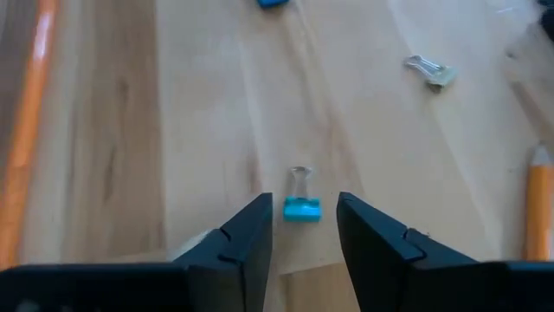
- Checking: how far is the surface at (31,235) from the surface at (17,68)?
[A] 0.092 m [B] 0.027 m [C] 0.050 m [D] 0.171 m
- A
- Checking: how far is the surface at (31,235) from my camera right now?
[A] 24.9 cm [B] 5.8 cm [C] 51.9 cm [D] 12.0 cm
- D
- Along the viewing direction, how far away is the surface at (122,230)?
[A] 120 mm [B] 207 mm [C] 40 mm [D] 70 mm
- A
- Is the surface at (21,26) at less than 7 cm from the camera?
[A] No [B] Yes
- A
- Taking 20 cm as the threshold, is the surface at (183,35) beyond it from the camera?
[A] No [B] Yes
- A
